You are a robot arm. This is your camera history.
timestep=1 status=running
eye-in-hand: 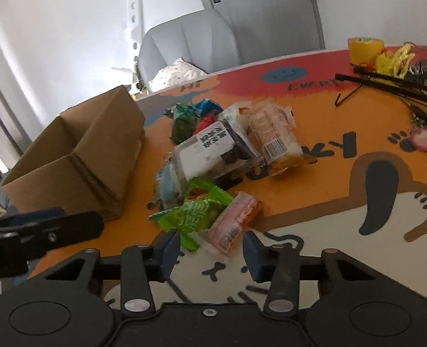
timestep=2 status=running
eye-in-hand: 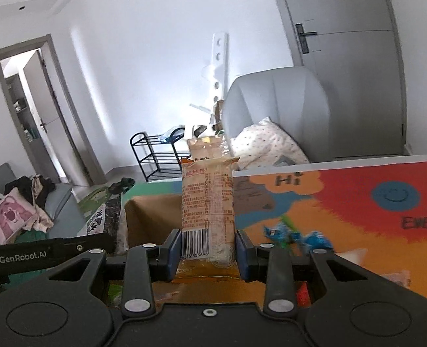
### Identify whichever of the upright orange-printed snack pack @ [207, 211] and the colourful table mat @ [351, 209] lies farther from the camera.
The colourful table mat

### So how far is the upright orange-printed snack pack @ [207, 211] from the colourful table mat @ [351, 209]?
0.301m

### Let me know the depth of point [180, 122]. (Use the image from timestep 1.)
0.326m

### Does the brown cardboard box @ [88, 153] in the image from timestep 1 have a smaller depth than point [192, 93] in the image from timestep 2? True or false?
True

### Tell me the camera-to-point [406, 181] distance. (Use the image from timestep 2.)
0.344m

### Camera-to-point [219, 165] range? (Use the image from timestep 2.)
0.160m

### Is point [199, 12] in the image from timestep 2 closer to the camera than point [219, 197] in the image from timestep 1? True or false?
False

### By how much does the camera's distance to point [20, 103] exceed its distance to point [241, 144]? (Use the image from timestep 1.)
1.901m

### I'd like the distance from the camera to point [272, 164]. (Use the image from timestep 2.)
0.960m

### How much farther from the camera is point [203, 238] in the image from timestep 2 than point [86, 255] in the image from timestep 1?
0.049m

